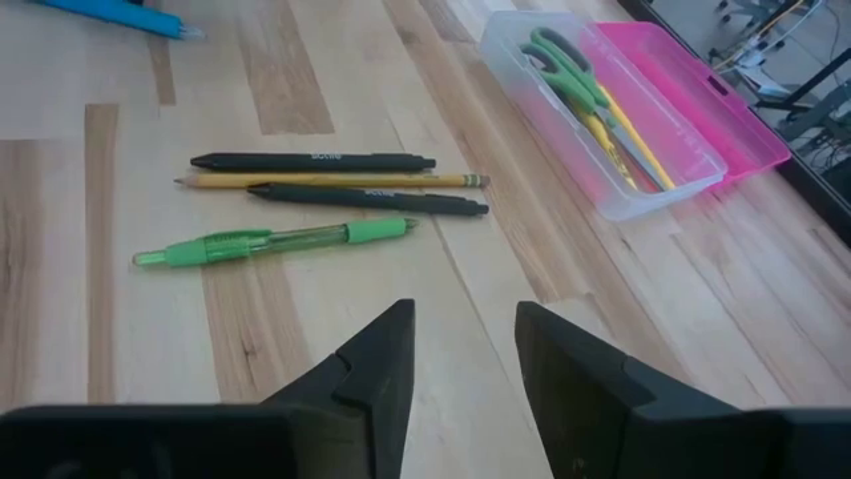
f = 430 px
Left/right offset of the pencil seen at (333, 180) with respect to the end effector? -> left: 6.6 centimeters
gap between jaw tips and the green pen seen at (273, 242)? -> approx. 14.1 centimeters
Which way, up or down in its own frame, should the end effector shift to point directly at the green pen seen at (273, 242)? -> down
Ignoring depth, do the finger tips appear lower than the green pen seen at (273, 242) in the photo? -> yes
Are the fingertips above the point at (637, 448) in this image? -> yes
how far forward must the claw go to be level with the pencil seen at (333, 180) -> approx. 15.7 centimeters
